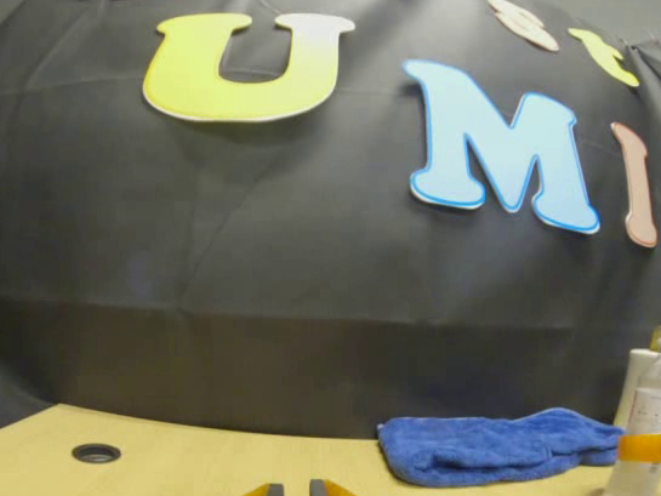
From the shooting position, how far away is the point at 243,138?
21.18 inches

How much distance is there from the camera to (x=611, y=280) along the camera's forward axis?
0.582m

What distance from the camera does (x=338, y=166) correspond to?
0.551m

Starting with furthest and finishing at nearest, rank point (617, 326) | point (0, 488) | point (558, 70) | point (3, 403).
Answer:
point (558, 70), point (617, 326), point (3, 403), point (0, 488)

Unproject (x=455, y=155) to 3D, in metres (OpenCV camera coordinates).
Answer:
(0.198, -0.172, 0.582)

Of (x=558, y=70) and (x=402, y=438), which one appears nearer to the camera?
(x=402, y=438)

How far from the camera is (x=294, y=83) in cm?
56.2

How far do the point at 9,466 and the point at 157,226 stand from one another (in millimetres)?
388

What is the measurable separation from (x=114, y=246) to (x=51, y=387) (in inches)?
10.56

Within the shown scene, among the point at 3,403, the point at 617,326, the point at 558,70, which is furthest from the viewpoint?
the point at 558,70

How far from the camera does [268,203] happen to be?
526 mm

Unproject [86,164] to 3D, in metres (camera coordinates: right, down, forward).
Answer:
(-0.354, -0.161, 0.488)

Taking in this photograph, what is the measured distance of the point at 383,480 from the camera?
349 millimetres

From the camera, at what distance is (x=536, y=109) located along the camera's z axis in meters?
0.634

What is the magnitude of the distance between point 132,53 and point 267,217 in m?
0.429

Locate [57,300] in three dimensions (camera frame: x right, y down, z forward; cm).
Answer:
(-38.7, 6.7, 44.9)

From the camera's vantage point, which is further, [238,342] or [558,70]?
[558,70]

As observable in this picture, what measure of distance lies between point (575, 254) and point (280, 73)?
0.588 m

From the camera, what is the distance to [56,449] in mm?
286

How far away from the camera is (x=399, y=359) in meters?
0.512

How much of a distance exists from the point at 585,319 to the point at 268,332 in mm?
534

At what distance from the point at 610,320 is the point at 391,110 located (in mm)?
563
